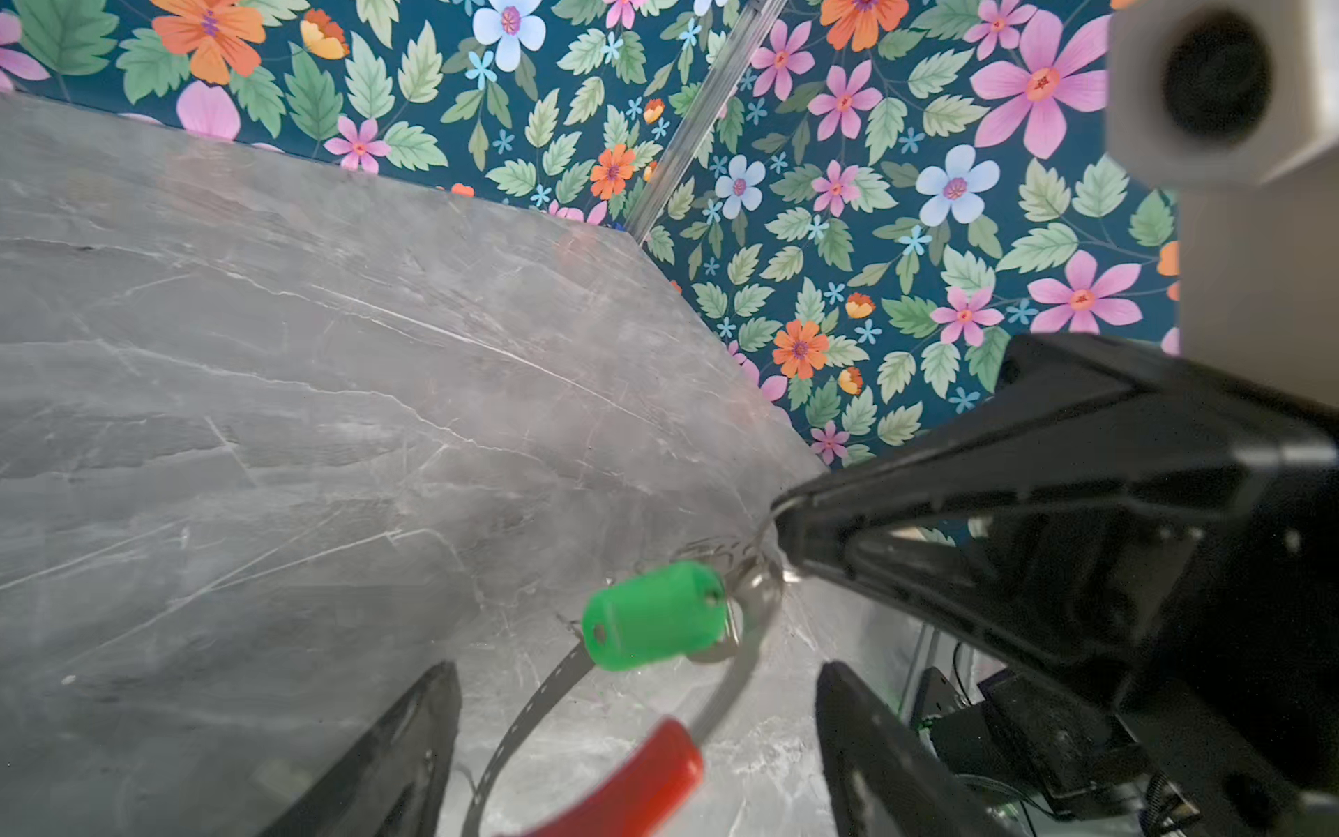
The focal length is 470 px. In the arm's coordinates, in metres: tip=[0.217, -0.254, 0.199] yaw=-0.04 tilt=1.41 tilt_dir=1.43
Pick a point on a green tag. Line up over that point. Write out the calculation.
Green tag: pixel (657, 617)
Spot straight below the gripper: below the picture
Error right in the picture ≈ 0.008 m
Error up in the picture ≈ 0.020 m
Picture right, in the arm's axes = (cos(yaw), sin(yaw)) = (cos(-0.04), sin(-0.04)) = (0.999, -0.040)
Picture up, in the arm's axes = (-sin(yaw), cos(yaw)) = (0.040, 0.999)
Move = error right * picture right + error up * picture up = 0.008 * (0.999, -0.040) + 0.020 * (0.040, 0.999) = (0.009, 0.020) m
Goal = tip + move = (0.217, -0.254) + (0.009, 0.020) = (0.226, -0.234) m
Distance to move = sqrt(0.009^2 + 0.020^2) = 0.022 m
Lined up already (within 0.02 m)? 0.022 >= 0.02, so no
